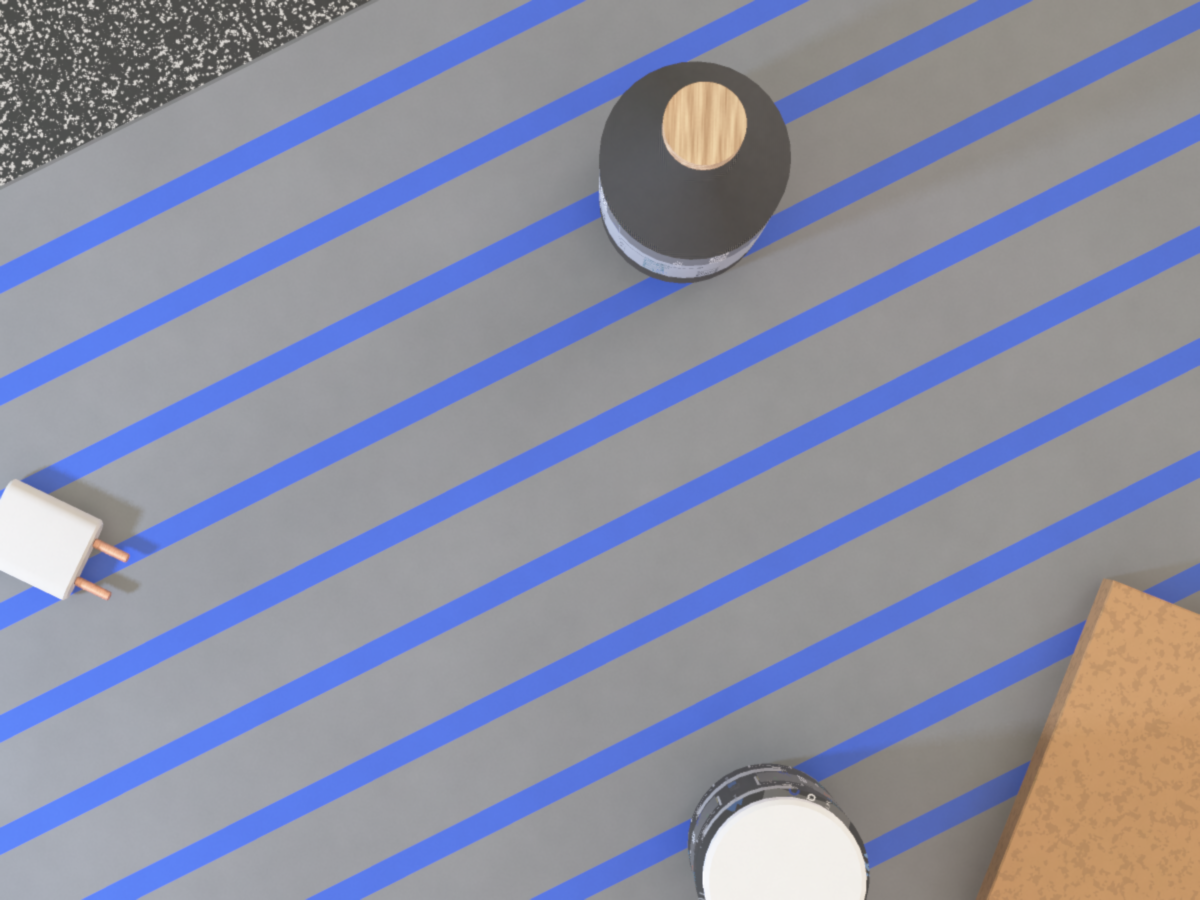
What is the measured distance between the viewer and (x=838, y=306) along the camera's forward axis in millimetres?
1432

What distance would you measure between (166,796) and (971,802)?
0.36 metres

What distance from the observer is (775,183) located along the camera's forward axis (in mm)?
1235

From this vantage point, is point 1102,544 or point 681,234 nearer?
point 681,234

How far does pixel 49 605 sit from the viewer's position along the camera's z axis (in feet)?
4.69

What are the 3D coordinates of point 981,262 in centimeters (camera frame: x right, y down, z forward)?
(17.3, -8.5, 143.2)

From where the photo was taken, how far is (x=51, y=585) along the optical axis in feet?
4.65

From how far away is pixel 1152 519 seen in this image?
143.1cm

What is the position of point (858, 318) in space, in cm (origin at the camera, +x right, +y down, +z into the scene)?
(11.7, -6.0, 143.2)

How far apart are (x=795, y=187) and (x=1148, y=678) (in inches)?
10.70

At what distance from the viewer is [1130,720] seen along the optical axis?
1.40m

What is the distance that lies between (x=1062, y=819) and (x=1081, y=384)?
0.646 feet

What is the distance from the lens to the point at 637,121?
1.22 metres

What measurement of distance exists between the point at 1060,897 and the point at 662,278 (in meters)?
0.33

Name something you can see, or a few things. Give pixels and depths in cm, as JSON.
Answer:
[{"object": "bottle", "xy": [691, 170], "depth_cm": 116.0}]

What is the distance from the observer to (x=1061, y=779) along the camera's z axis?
1.40 meters

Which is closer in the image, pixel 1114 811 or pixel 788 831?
pixel 788 831
